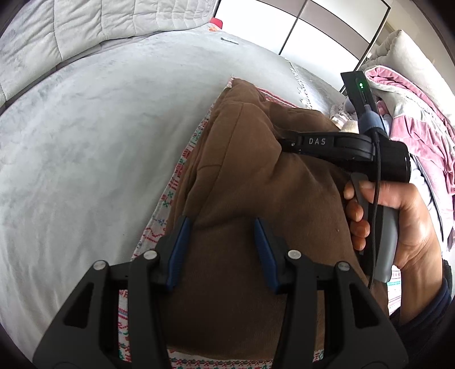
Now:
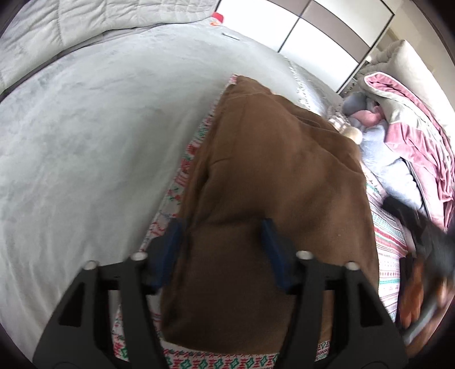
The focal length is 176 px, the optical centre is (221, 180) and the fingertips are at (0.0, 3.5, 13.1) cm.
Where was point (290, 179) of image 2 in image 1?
[282, 179]
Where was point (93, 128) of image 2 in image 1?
[91, 136]
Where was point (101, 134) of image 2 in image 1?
[98, 142]
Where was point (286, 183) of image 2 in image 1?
[280, 182]
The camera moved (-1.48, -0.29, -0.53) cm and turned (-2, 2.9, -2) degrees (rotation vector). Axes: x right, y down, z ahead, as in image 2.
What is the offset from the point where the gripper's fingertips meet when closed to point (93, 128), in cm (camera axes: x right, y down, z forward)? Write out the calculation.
Match in image 1: (91, 136)
Lens distortion: too large to triangulate
Estimated depth ≈ 18.0 cm
Right of the camera ≈ -17.0 cm
Down from the camera ≈ -7.0 cm
From the fingertips = (right, down, depth) − fingertips = (-17.0, -7.0, 18.0) − (0.0, 3.5, 13.1) = (-17.0, -10.5, 4.9) cm
Is that point where the fingertips would close? no
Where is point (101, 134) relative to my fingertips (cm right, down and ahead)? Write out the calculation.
Match in image 1: (98, 142)
Lens distortion: too large to triangulate
Estimated depth ≈ 18.2 cm
Right of the camera ≈ -15.6 cm
Down from the camera ≈ -6.0 cm
From the fingertips = (right, down, depth) − fingertips = (-15.6, -6.0, 18.2) − (0.0, 3.5, 13.1) = (-15.6, -9.5, 5.1) cm
Is that point where the fingertips would close? no
